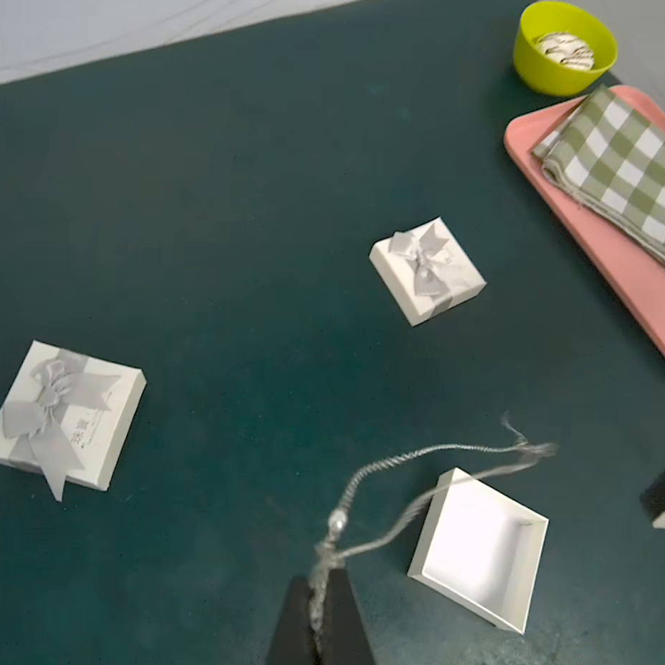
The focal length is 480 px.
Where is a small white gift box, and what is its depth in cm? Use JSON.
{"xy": [58, 433], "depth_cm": 30.5}
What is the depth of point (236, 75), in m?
0.510
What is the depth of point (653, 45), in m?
0.600
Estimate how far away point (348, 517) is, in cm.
34.2
